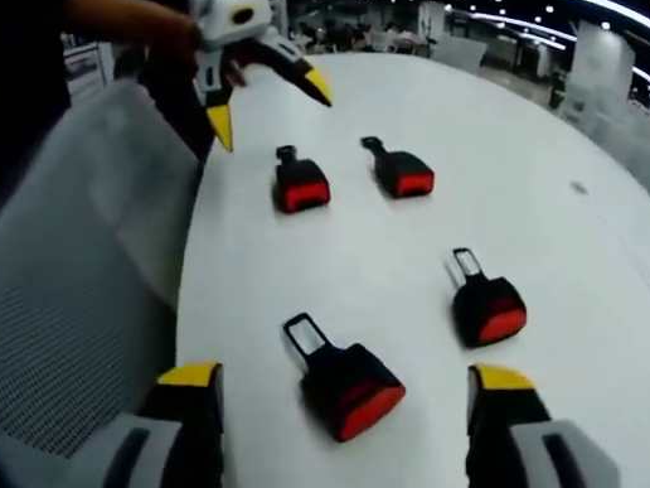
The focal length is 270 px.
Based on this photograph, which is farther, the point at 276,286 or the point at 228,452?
the point at 276,286

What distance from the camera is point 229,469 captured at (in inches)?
4.37

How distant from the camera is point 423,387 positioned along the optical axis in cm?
14.6

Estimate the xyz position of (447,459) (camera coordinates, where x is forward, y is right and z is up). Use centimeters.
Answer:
(10.9, 7.4, -13.1)

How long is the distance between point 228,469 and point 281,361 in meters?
0.09

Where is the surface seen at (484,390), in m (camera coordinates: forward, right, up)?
(0.066, 0.052, -0.048)

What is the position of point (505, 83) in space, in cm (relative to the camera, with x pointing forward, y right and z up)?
(364.2, 353.9, 322.8)

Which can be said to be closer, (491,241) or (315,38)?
(491,241)

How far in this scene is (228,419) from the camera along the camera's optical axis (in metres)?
0.14

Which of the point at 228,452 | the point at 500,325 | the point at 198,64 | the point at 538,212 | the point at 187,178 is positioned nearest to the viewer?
the point at 228,452

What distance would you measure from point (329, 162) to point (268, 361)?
26.2 cm

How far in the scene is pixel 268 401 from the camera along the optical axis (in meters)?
0.14

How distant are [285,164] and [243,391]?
0.24m

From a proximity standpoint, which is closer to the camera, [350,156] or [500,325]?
[500,325]

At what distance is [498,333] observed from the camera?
0.487ft

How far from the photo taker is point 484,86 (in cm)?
81.9

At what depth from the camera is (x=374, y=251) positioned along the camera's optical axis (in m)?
0.23

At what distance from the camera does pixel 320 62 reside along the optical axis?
1086mm

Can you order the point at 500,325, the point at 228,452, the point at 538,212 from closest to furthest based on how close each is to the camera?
the point at 228,452
the point at 500,325
the point at 538,212

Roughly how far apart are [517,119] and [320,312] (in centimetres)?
74.6

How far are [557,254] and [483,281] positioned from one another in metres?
0.15

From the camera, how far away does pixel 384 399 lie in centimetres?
12.3

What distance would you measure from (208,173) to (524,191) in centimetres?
45.3
